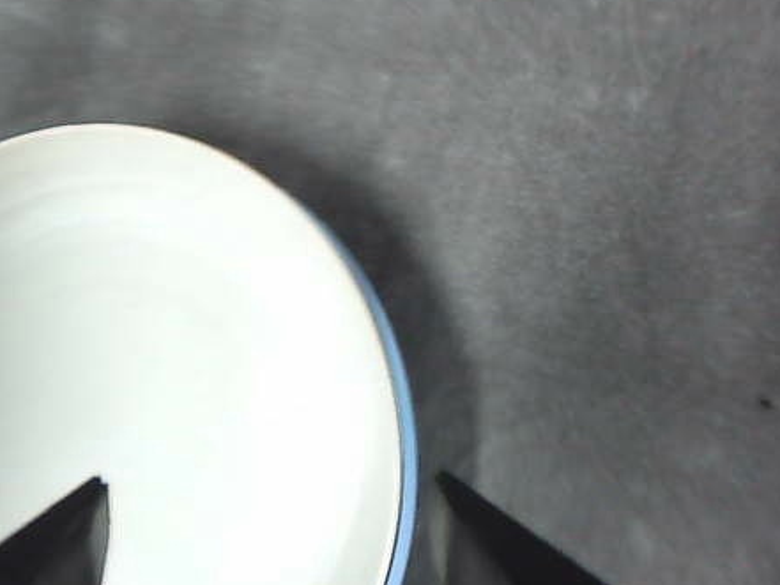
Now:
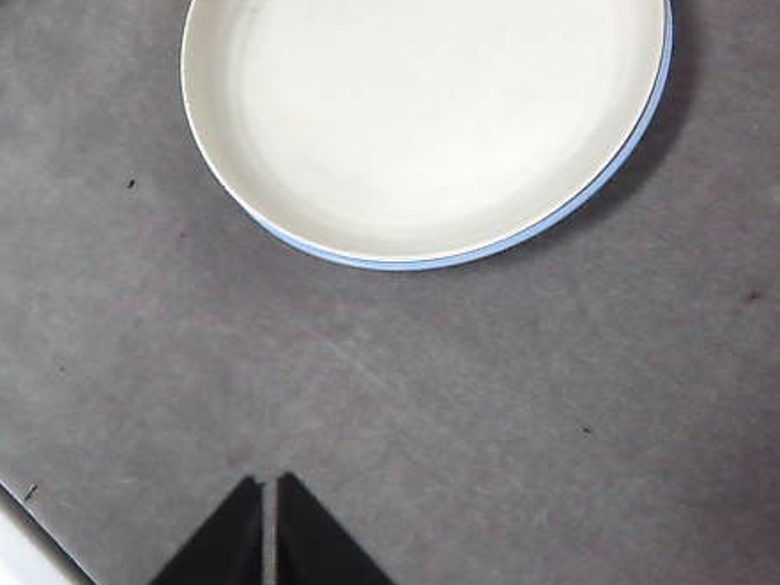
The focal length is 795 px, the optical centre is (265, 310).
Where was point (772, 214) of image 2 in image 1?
[649, 575]
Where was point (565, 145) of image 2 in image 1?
[330, 539]
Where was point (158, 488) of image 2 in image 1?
out of view
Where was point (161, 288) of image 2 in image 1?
out of view
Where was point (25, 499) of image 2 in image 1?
out of view
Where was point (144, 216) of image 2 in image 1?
out of view
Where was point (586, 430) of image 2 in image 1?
out of view
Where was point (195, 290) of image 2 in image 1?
out of view
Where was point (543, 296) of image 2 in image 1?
out of view
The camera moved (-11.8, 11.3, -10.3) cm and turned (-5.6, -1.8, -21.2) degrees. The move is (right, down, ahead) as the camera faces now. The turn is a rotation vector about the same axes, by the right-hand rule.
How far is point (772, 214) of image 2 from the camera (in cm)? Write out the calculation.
In image 1: (649, 575)
Lens distortion: small
Corrected for the turn = (649, 575) rotated by (5.6, 1.8, 21.2) degrees = (560, 617)
Parallax in y = 617 − 214 = 403 px
Pixels from centre = 617 − 310 = 307 px
Depth = (focal length × move down − pixels from centre × move ahead) ÷ parallax = (795 × 11.3 − 307 × (-10.3)) ÷ 403 = (8983.5 − (-3162.1)) ÷ 403 = 12145.6 ÷ 403 = 30.1 cm
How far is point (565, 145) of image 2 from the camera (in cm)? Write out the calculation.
In image 1: (330, 539)
Lens distortion: small
Corrected for the turn = (330, 539) rotated by (5.6, 1.8, 21.2) degrees = (281, 471)
Parallax in y = 471 − 145 = 326 px
Pixels from centre = 471 − 310 = 161 px
Depth = (focal length × move down − pixels from centre × move ahead) ÷ parallax = (795 × 11.3 − 161 × (-10.3)) ÷ 326 = (8983.5 − (-1658.3)) ÷ 326 = 10641.8 ÷ 326 = 32.6 cm
